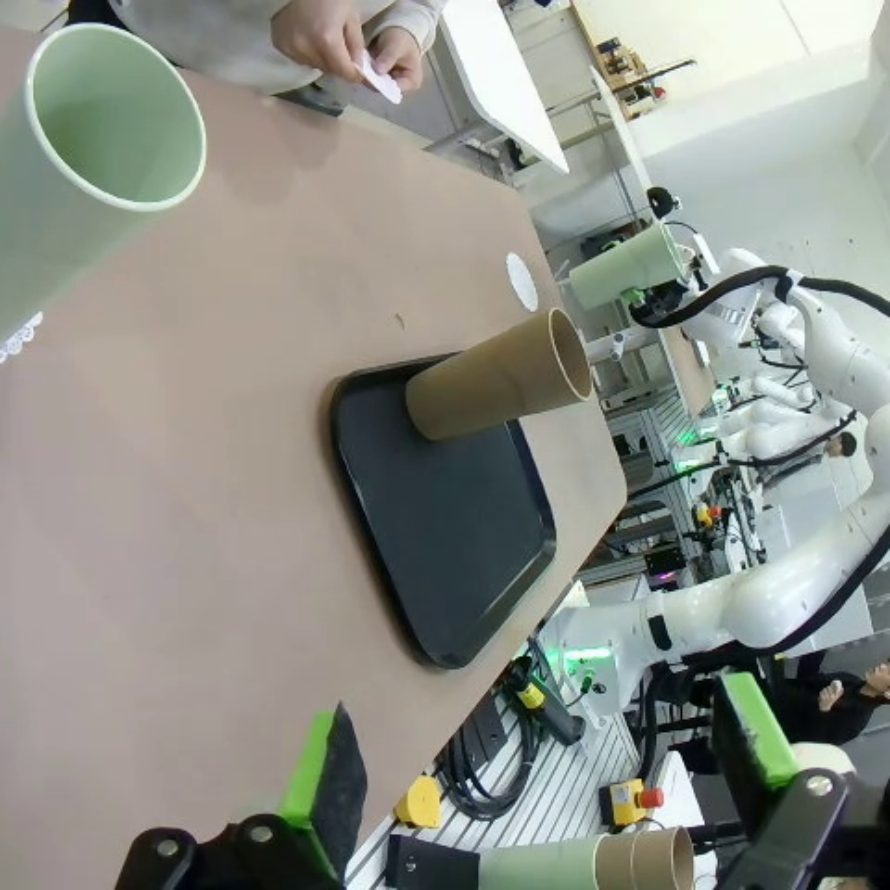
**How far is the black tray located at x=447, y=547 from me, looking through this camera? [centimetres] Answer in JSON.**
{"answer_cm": 61.1}

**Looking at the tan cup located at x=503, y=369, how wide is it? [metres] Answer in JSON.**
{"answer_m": 0.071}

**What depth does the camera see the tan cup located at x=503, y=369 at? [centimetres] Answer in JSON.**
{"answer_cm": 55.8}

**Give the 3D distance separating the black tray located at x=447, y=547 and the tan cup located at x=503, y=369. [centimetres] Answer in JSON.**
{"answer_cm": 17.4}

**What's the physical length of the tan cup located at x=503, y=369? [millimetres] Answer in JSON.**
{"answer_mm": 171}

